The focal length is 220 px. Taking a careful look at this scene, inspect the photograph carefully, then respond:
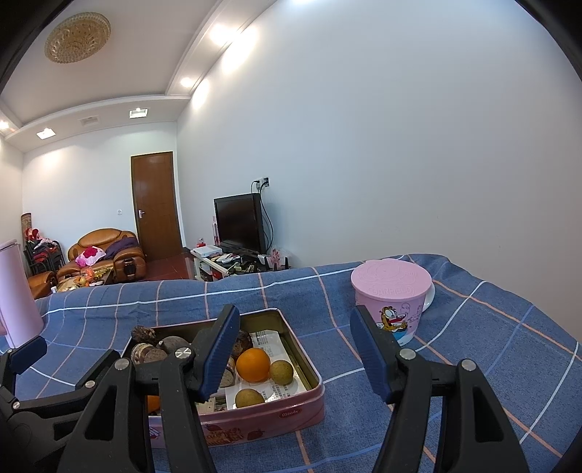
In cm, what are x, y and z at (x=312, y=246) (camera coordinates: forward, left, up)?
(139.7, -12.0, 2.6)

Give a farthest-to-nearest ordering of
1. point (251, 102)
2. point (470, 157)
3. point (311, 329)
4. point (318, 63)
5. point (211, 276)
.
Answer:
point (211, 276), point (251, 102), point (318, 63), point (470, 157), point (311, 329)

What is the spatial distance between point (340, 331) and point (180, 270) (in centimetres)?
330.2

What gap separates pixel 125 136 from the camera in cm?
295.7

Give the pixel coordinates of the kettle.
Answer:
[16,291]

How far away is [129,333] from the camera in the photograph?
0.271 m

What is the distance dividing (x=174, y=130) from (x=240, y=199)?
3.477 metres

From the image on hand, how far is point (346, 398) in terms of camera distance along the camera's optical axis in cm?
17.7

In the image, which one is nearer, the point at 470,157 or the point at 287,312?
the point at 287,312

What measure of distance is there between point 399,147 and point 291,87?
90.5 cm

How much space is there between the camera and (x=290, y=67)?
46.49 inches

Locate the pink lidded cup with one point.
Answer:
(391, 291)

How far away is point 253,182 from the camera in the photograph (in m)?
1.734

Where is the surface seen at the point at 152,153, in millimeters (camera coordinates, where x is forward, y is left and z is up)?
(3427, 2737, 1889)

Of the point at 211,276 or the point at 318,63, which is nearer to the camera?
the point at 318,63

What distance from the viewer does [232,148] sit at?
196.8cm

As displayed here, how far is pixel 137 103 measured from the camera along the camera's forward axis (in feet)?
7.714

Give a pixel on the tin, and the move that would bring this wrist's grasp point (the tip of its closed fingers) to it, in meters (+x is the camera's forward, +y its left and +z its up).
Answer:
[269,418], offset (0.005, 0.019, -0.091)

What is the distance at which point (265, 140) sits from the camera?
1.561 meters

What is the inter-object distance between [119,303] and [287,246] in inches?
52.03
